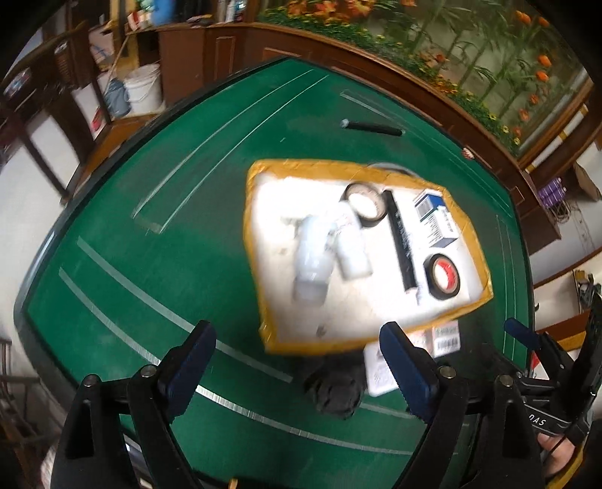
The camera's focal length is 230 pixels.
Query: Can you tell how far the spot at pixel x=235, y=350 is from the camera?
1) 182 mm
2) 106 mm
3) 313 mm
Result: 1
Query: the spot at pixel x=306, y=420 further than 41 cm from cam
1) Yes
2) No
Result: 2
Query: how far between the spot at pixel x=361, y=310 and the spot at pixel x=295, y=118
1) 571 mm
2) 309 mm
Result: 2
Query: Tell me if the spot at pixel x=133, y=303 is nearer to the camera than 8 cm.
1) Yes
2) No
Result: 2
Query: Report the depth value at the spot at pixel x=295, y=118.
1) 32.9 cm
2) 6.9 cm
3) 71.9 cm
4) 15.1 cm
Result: 1
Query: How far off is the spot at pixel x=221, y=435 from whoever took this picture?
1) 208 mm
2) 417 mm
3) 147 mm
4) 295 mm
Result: 3
